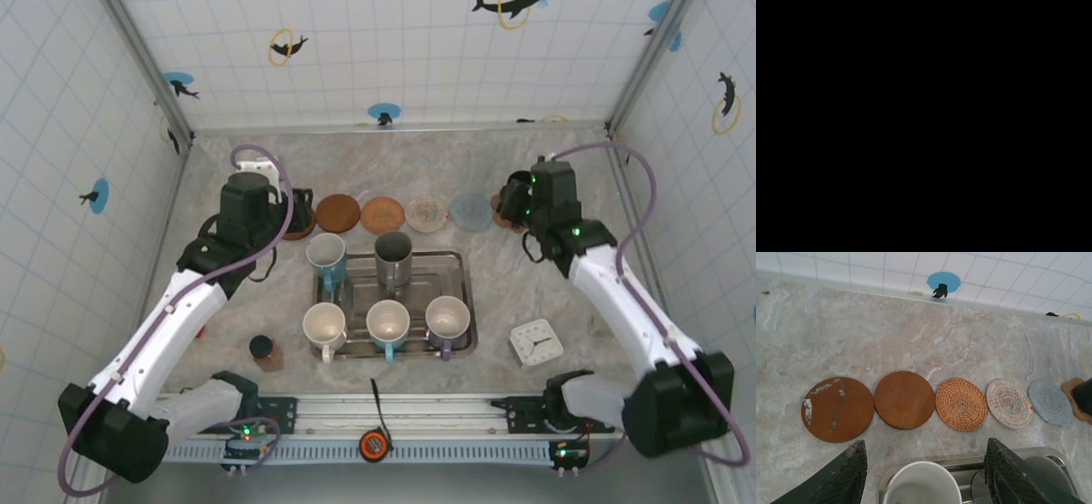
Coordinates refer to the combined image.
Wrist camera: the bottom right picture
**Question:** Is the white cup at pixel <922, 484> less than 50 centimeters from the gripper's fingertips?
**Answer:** Yes.

